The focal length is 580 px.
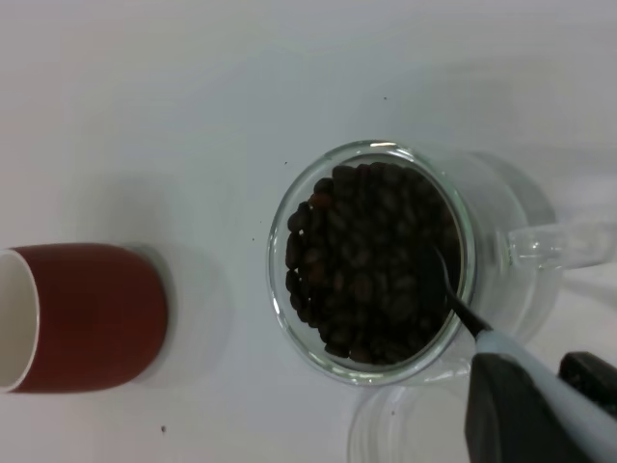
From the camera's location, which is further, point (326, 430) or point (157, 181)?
point (157, 181)

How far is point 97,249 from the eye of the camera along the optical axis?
1.195 ft

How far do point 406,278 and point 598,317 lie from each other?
85 millimetres

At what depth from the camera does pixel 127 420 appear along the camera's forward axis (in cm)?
39.8

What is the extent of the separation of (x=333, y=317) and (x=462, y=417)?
87 mm

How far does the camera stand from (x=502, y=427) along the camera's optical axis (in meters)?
0.094

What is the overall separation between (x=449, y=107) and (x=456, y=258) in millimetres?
102

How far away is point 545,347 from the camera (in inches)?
9.61

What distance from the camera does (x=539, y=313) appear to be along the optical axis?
0.246 meters

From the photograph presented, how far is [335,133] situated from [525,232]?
0.369ft

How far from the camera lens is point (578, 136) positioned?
0.241 metres

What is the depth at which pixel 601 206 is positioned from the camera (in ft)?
0.769

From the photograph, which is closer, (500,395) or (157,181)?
(500,395)

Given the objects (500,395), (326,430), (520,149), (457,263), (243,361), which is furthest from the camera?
(243,361)

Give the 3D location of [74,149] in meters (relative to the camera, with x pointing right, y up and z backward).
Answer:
(-0.175, 0.066, -0.452)

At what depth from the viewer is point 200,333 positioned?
14.26 inches

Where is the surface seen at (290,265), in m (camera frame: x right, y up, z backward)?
(-0.005, -0.011, -0.232)
